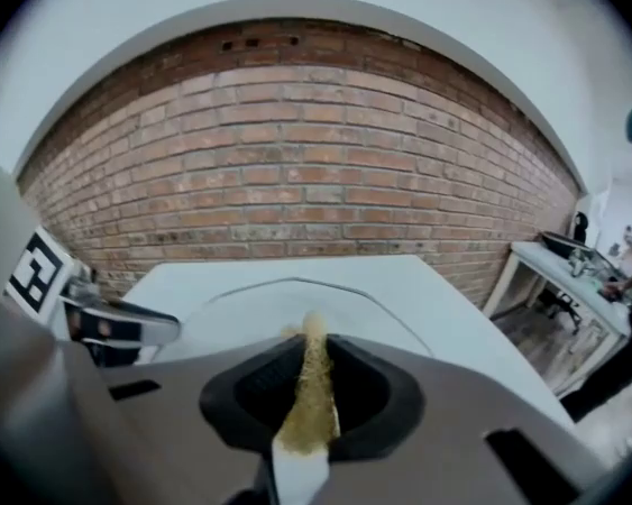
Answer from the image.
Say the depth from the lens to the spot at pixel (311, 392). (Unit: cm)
8.6 cm
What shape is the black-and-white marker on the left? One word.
Square
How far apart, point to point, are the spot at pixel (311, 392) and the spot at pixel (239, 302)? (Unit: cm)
26.8 cm
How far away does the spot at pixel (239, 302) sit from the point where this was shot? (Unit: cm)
31.0 cm
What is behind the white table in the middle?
a brick wall
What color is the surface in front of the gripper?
white
